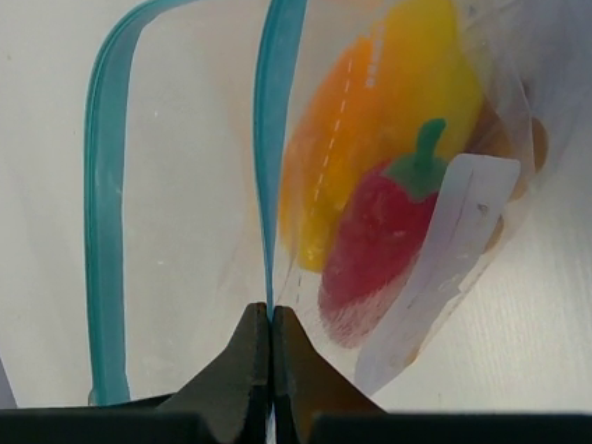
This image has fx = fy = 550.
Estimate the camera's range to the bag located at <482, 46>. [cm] 24.8 cm
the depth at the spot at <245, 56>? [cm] 33.5 cm
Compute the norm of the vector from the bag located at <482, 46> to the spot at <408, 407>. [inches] 8.1 in
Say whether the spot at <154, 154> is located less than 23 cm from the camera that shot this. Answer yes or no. no
